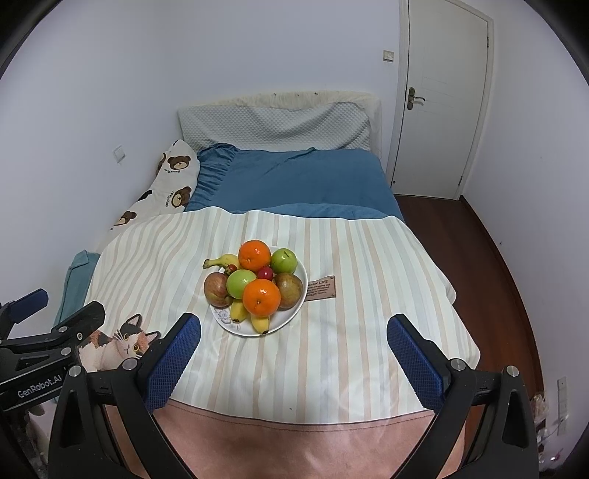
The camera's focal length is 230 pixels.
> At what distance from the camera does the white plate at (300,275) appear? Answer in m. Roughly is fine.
approx. 0.44 metres
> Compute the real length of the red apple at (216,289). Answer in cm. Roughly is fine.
approx. 7 centimetres
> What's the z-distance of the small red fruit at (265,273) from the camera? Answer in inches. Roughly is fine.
approx. 16 inches
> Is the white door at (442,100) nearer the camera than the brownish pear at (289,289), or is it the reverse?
the brownish pear
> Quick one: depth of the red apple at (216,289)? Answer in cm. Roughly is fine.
approx. 40 centimetres
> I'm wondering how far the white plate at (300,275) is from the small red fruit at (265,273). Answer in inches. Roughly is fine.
approx. 3 inches
